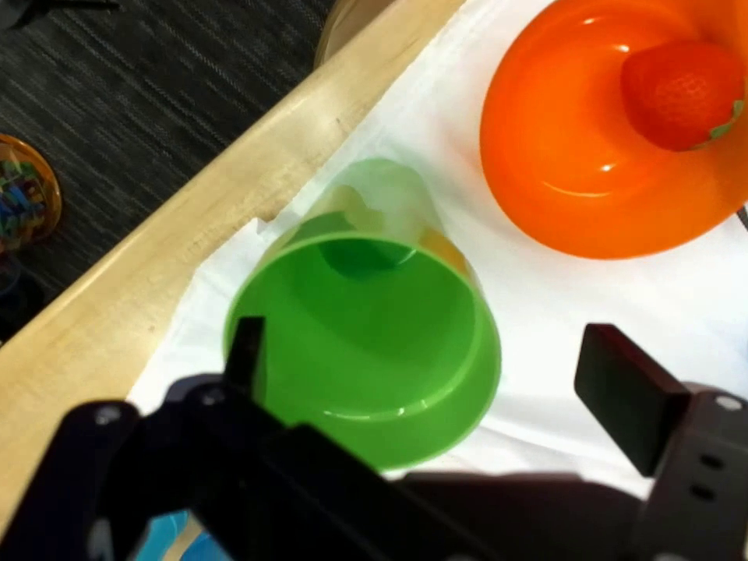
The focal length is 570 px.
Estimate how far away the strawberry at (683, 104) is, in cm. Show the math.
Physical size ≈ 4.3 cm
Opposite edges: (681, 42), (686, 150)
Size in the image = √((686 − 681)² + (150 − 42)²) = 108 px
Distance = focal length × physical size ÷ size in the image = 570 × 4.3 ÷ 108 = 22.7 cm
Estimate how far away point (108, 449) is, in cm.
9.6
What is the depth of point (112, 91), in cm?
122.9
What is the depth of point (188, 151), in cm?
126.8
